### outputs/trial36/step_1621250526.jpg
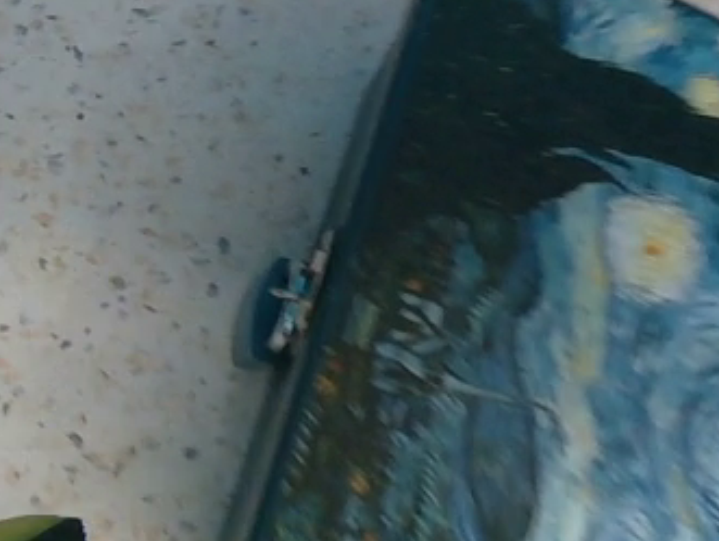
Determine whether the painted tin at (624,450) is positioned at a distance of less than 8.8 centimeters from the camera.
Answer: no
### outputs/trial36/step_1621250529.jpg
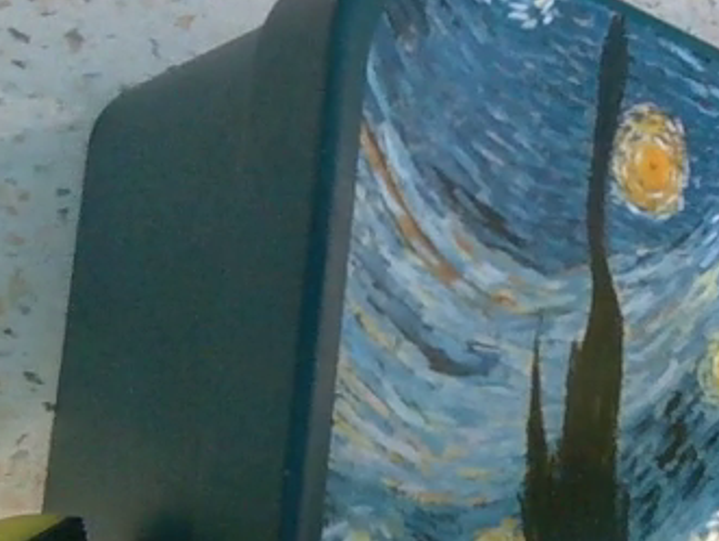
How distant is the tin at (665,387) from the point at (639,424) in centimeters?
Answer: Looks like 0.6 centimeters.
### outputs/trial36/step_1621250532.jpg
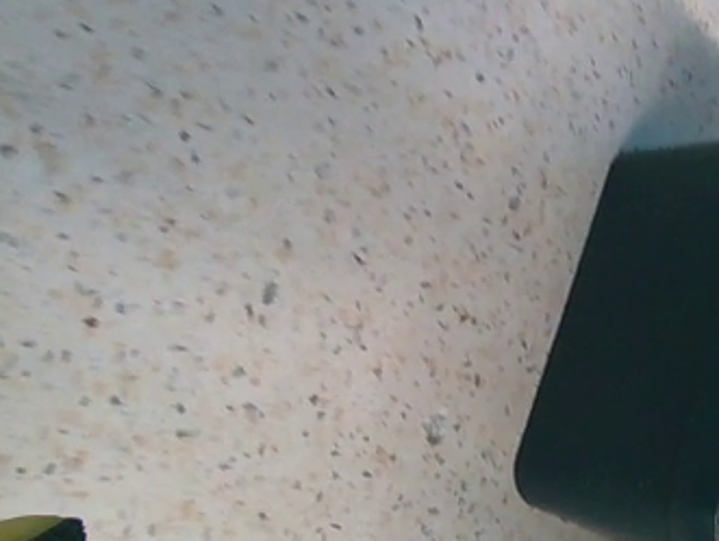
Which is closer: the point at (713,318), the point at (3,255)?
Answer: The point at (3,255) is closer to the camera.
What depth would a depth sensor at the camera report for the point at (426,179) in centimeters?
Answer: About 23.6 centimeters.
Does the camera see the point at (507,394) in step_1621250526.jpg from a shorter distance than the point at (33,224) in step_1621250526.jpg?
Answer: yes
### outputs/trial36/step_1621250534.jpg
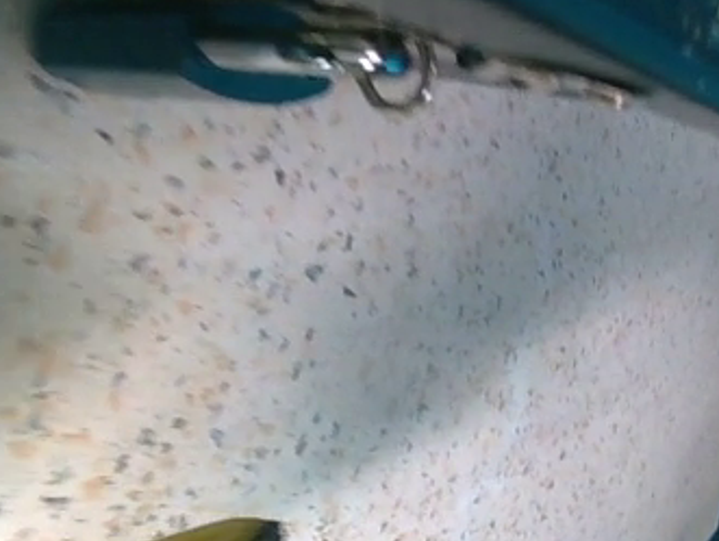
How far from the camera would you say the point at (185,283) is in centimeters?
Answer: 13.3 centimeters or so.
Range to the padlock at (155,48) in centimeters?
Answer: I'd estimate 9.2 centimeters.
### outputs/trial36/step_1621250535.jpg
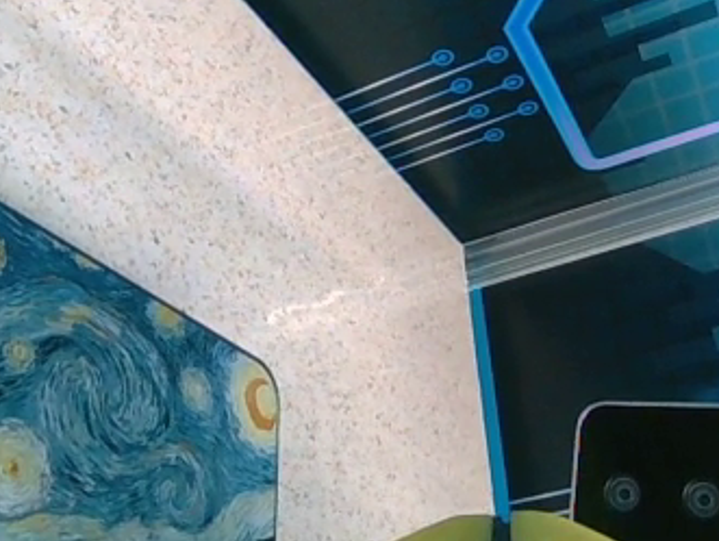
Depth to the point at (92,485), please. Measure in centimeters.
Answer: It's about 24.1 centimeters away.
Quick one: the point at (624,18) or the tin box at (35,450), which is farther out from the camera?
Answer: The point at (624,18) is deeper.
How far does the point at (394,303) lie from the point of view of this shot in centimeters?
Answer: It's roughly 65.9 centimeters from the lens.
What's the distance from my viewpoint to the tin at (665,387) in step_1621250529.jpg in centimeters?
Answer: Somewhere near 9.2 centimeters.
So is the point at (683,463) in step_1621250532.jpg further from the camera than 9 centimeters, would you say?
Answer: yes
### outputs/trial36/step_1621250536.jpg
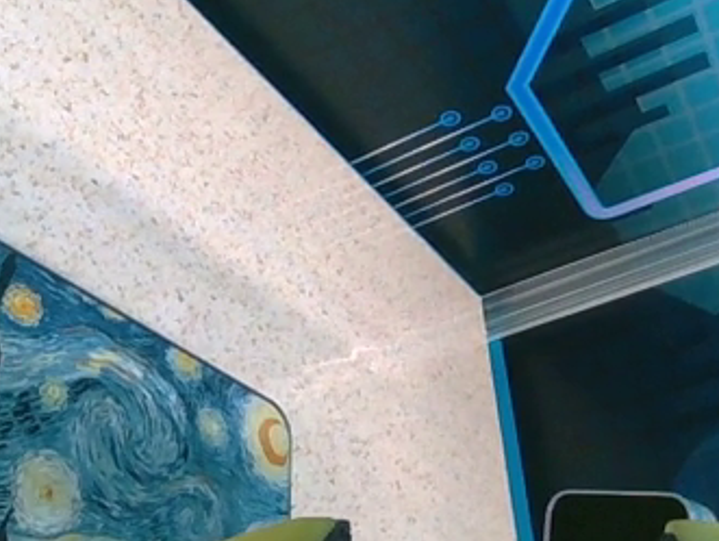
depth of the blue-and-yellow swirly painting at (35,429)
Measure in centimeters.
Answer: Approximately 25.5 centimeters.
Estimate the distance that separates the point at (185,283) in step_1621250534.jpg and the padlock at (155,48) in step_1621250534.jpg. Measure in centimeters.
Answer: ~4.8 centimeters
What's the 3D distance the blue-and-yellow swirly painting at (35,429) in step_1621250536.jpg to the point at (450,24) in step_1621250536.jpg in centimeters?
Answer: It's about 45.9 centimeters.
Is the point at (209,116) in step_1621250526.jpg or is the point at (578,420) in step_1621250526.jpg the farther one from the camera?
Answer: the point at (209,116) in step_1621250526.jpg
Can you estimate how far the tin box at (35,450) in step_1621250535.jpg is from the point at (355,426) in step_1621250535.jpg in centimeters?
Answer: That's roughly 33.0 centimeters.
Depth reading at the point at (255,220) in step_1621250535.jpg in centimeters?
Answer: The camera is 51.0 centimeters from the point at (255,220) in step_1621250535.jpg.
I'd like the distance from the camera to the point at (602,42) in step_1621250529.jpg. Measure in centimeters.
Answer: 8.5 centimeters from the camera.
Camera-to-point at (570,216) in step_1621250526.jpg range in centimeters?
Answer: About 16.4 centimeters from the camera.
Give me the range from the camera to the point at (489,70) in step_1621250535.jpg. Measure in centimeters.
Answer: The depth is 67.5 centimeters.
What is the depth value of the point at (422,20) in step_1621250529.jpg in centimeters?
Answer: I'd say 7.3 centimeters.
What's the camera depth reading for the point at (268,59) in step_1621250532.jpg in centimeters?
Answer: 21.0 centimeters or so.
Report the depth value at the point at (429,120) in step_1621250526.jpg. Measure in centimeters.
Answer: Its depth is about 16.2 centimeters.
